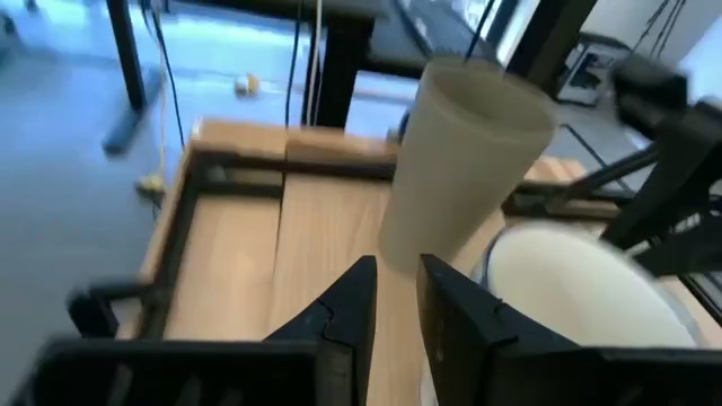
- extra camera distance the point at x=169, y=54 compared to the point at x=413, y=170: 211 centimetres
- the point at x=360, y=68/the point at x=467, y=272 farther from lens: The point at x=360, y=68
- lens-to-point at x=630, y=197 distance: 64 centimetres
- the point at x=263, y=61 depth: 253 centimetres
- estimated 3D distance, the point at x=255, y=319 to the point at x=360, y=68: 59 centimetres
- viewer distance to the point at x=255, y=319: 36 centimetres
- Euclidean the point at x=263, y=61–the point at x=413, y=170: 263 centimetres
